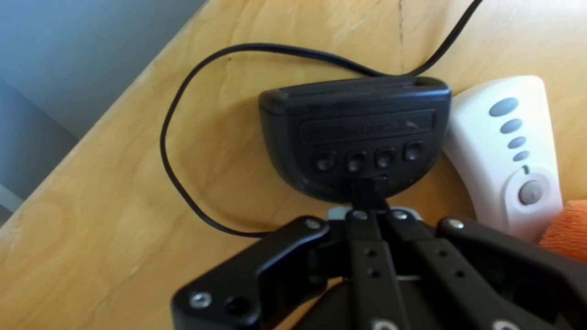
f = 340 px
[request] Where along the depth axis is the point at (137,100), counting from the camera?
[reply] 18.2 cm
[request] Where in the image do you see a white remote, and how far from the camera (in centimetres)?
[reply] (509,151), 18.4 cm
[request] Is the point at (384,287) farther from the camera than the point at (184,206), or is it the other way around?
[reply] the point at (184,206)
